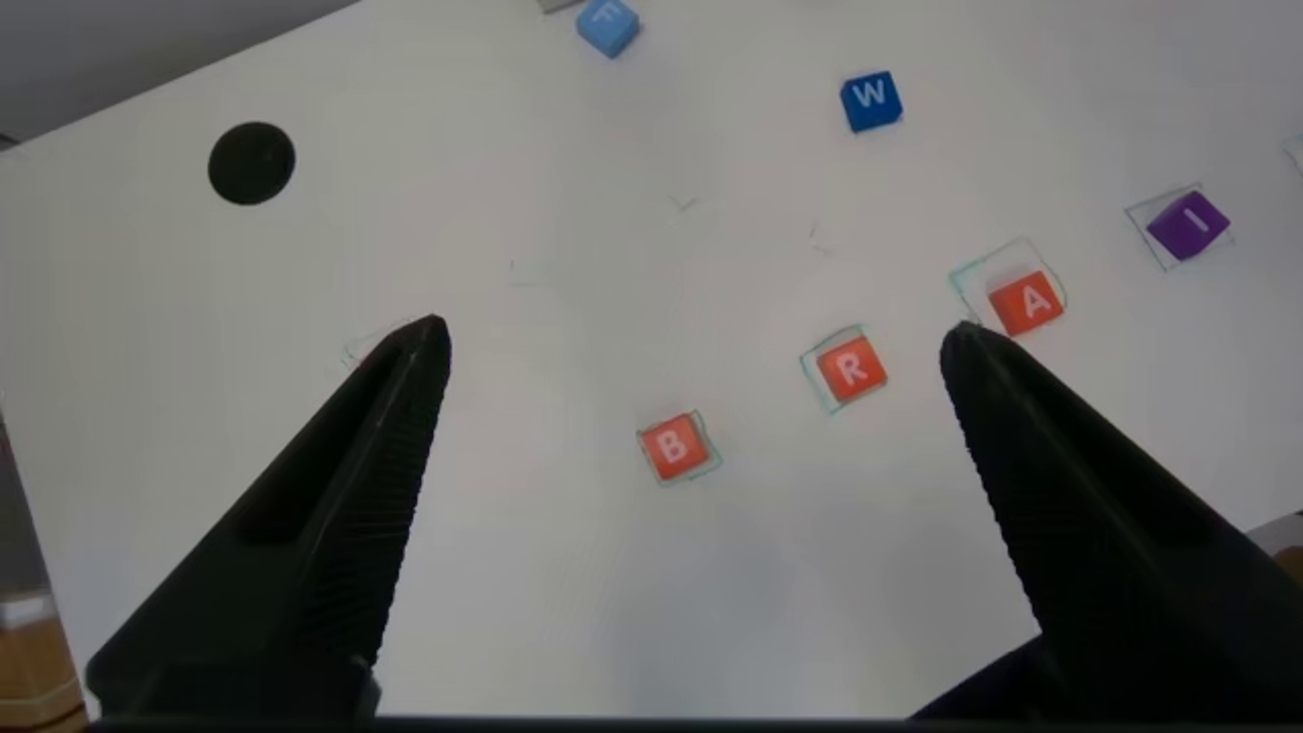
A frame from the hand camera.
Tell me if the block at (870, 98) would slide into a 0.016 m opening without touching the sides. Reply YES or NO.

NO

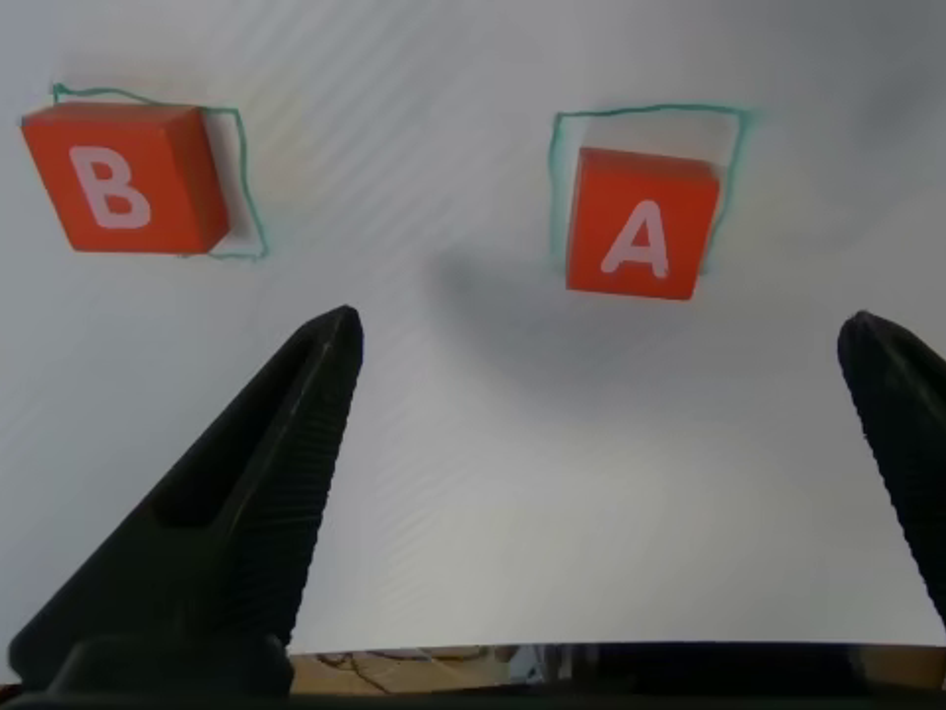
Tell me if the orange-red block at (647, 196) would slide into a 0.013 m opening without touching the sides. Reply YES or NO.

NO

